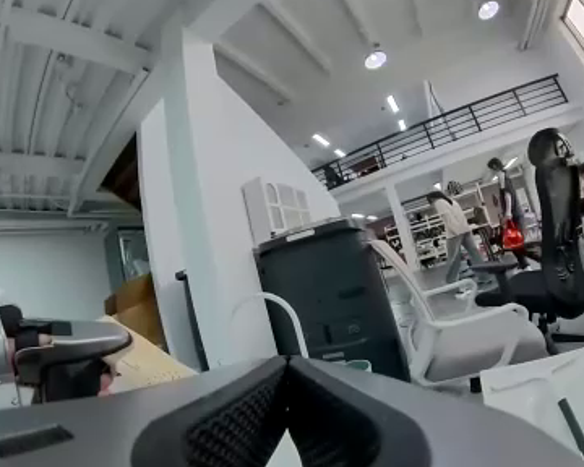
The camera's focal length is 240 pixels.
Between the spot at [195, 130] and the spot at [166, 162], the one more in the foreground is the spot at [195, 130].
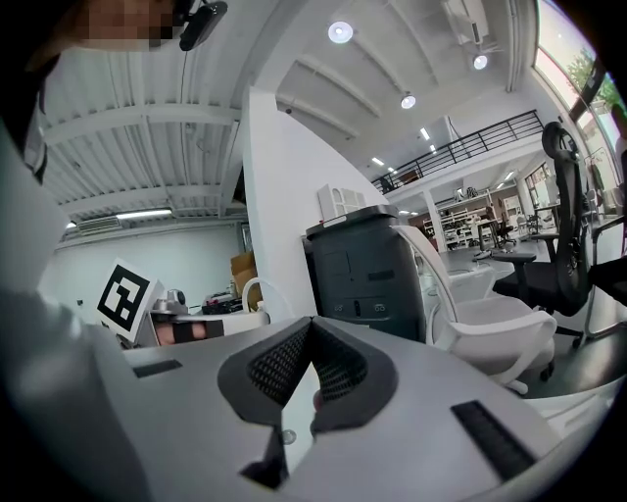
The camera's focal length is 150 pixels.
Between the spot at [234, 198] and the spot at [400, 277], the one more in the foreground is the spot at [400, 277].
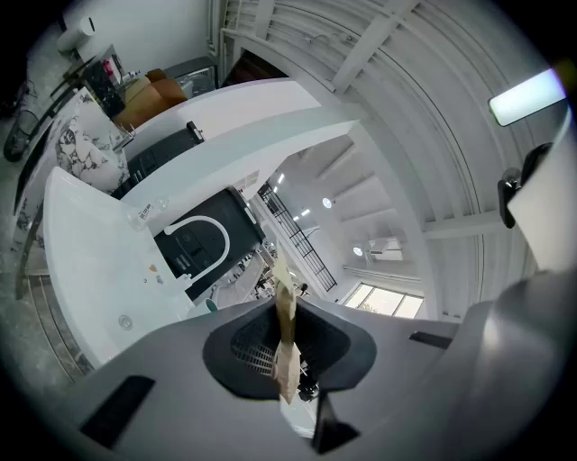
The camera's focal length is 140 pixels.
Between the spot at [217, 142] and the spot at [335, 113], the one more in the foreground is the spot at [217, 142].
